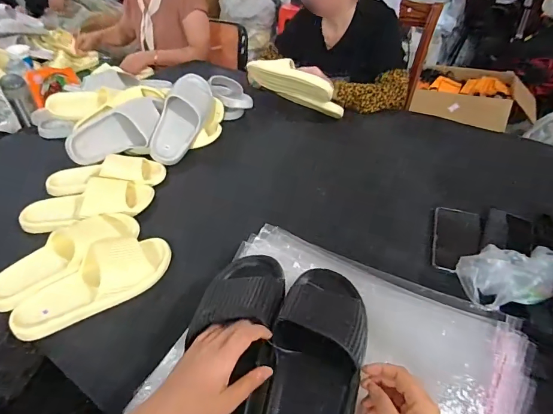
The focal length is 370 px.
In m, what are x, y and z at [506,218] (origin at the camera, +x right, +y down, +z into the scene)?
(0.420, 0.020, 0.685)

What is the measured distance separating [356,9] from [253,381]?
1153mm

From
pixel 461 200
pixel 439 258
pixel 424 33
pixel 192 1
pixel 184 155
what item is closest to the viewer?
pixel 439 258

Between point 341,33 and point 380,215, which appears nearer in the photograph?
point 380,215

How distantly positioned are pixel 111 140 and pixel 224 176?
275mm

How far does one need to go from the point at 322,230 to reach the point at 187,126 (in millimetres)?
415

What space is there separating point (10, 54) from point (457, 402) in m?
1.616

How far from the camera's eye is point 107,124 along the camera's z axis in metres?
0.856

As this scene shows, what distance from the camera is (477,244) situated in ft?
2.111

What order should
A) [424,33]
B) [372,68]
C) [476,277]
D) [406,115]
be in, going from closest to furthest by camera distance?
[476,277]
[406,115]
[372,68]
[424,33]

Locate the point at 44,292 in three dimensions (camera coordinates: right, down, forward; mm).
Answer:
(-363, 134, 587)

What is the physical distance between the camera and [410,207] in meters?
0.752

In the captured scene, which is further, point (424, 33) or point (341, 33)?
point (424, 33)

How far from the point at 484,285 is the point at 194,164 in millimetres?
663

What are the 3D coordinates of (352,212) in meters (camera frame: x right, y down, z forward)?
(0.159, 0.012, 0.788)

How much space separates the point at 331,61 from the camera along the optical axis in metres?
1.276

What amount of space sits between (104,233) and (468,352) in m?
0.578

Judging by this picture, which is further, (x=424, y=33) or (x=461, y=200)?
(x=424, y=33)

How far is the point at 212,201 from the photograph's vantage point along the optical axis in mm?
839

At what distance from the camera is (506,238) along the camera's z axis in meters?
0.641

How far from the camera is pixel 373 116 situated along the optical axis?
105.6 cm

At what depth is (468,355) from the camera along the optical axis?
1.445ft

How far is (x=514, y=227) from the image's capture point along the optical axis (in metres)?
0.666
